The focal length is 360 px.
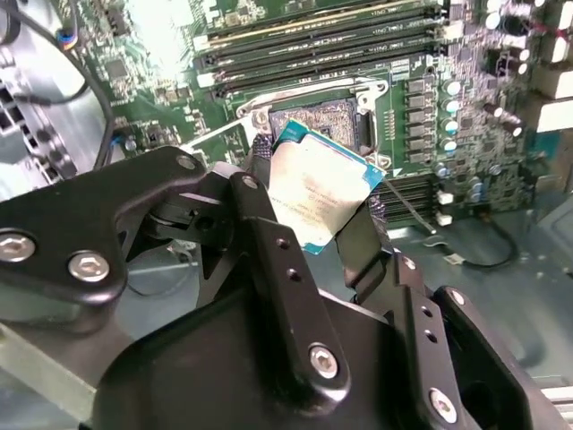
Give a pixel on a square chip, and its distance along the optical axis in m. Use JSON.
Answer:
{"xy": [312, 193], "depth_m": 0.146}

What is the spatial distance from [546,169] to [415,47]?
0.424ft

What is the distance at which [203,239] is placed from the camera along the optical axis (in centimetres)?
10.7

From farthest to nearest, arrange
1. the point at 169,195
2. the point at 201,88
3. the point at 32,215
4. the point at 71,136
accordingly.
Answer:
the point at 71,136 > the point at 201,88 > the point at 169,195 > the point at 32,215

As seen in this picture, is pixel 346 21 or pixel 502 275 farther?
pixel 502 275

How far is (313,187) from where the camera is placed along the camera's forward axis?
145mm

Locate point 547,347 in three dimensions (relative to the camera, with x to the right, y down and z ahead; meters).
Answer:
(0.144, 0.074, 0.193)

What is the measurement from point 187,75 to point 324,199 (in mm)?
144

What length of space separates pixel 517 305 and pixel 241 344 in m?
0.217

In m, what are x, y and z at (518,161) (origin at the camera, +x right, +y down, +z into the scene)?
(0.174, -0.038, 0.261)

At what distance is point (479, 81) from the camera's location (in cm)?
23.1

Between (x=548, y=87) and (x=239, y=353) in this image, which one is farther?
(x=548, y=87)

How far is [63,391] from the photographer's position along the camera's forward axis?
5.7cm

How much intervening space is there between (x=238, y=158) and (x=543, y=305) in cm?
22.0

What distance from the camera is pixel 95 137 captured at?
272mm

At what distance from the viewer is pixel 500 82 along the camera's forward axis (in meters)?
0.231

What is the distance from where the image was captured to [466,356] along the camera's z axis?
9.7 centimetres

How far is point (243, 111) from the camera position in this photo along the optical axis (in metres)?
0.246
